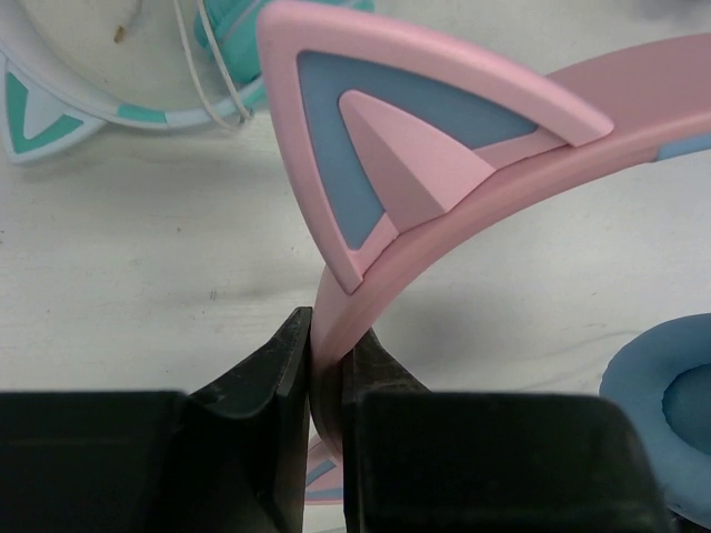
[request] depth from camera for the light blue ear cup @ [667, 389]
Answer in a sentence.
[reply] The depth is 159 millimeters.
[request] So is the spot at pixel [648, 19] further from the camera than 200 millimeters, would you say?
[reply] yes
[request] Estimate depth: the spot at pixel [337, 74]. Tell me briefly.
[reply] 65 millimeters or so.
[request] Looking at this photo, what's the depth of the spot at pixel [223, 168]? Answer in a sentence.
[reply] The spot at pixel [223, 168] sits about 256 millimeters away.
